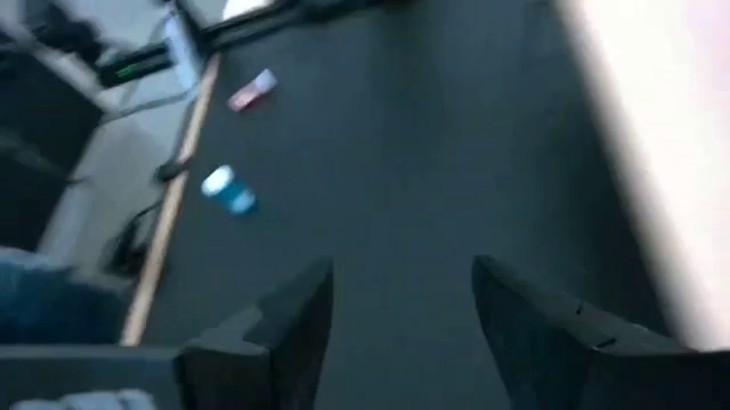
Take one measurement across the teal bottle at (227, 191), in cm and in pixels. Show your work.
True size ≈ 6.7 cm
Edges: (210, 173), (248, 212)
Size in the image = √((248 − 210)² + (212 − 173)²) = 54 px
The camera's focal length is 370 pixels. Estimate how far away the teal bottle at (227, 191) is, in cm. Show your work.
Distance = focal length × true size ÷ size in the image = 370 × 6.7 ÷ 54 = 45.9 cm
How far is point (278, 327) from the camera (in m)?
0.064
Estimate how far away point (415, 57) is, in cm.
51.5
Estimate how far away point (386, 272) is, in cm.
37.5
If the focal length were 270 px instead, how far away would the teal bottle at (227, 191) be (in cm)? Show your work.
Distance = focal length × true size ÷ size in the image = 270 × 6.7 ÷ 54 = 33.5 cm
